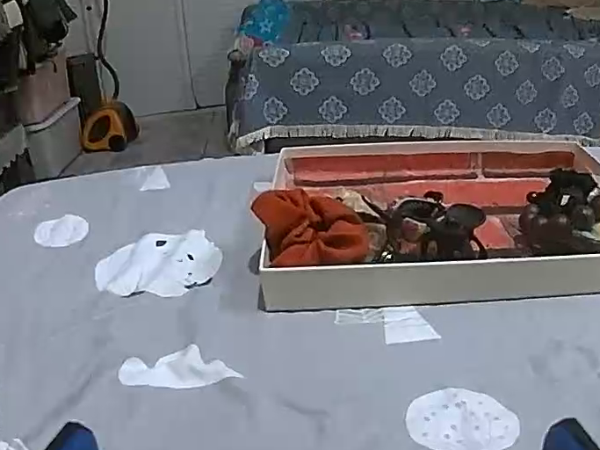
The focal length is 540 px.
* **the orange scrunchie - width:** 0.07 metres
